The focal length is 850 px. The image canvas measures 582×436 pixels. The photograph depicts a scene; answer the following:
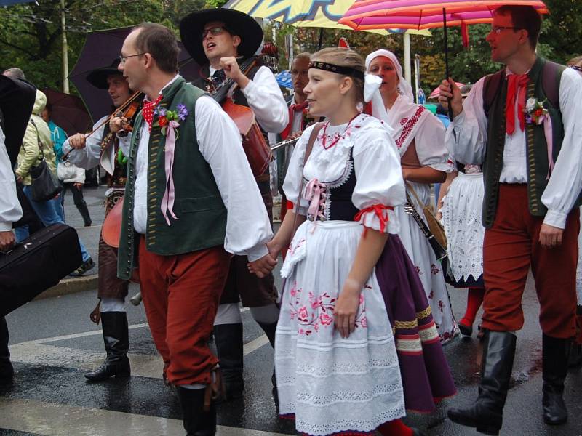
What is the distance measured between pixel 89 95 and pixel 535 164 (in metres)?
3.35

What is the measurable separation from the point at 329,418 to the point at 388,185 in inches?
37.2

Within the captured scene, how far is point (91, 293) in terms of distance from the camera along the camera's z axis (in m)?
8.46

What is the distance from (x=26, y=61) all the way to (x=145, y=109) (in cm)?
2882

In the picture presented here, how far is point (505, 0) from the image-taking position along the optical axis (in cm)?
395

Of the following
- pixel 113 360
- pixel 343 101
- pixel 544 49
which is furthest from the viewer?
pixel 544 49

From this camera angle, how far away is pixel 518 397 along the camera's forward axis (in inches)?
189

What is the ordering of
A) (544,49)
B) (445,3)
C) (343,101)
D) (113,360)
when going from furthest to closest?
1. (544,49)
2. (113,360)
3. (445,3)
4. (343,101)

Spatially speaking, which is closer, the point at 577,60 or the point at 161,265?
the point at 161,265

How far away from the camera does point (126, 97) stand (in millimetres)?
5500

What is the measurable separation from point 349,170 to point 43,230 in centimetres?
229

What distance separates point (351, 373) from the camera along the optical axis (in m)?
3.31

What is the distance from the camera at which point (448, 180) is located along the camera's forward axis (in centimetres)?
685

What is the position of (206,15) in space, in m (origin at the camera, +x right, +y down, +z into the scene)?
(-0.49, -1.18, 4.93)

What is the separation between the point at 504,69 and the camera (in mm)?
4414

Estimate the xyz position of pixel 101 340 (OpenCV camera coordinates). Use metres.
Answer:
(-1.43, 0.93, 6.40)

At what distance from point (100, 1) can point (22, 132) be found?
26037 millimetres

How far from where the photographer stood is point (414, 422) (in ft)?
14.4

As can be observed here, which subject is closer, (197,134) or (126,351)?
(197,134)

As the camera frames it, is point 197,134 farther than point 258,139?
No

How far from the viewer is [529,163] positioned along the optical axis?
418 cm

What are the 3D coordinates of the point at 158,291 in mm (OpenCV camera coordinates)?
(-613, 339, 3928)

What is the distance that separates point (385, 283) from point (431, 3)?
1784mm
